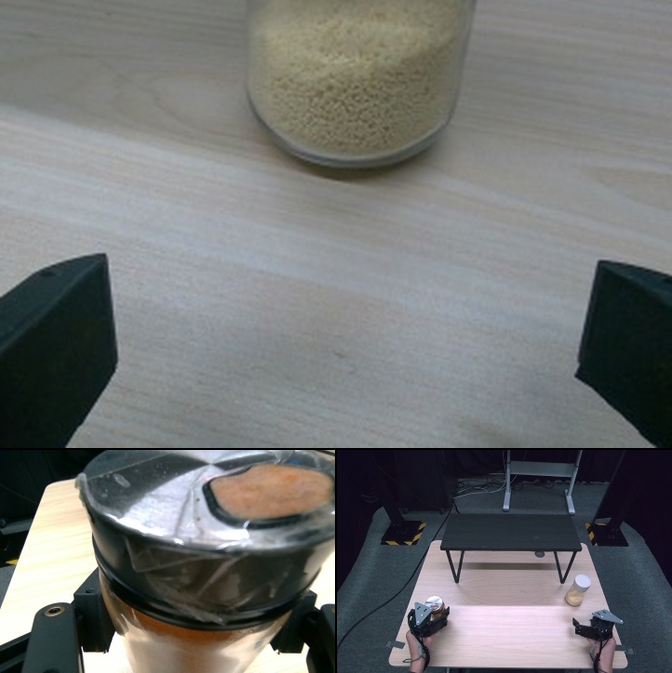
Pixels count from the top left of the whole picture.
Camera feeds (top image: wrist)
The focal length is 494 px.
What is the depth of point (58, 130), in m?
0.233
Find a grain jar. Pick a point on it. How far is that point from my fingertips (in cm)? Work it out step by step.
Where the fingertips would meet: pixel (339, 268), depth ≈ 11.2 cm
Grain jar: pixel (353, 64), depth ≈ 17.8 cm
Ahead = object depth − fingertip depth = 17.8 − 11.2 = 6.6 cm
Right of the fingertips ≈ 1.1 cm
Down from the fingertips ≈ -7.0 cm
Straight-line distance = √(ahead² + right² + down²) = √(6.6² + 1.1² + (-7.0)²) = 9.7 cm
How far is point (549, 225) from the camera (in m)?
0.200
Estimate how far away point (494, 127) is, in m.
0.238
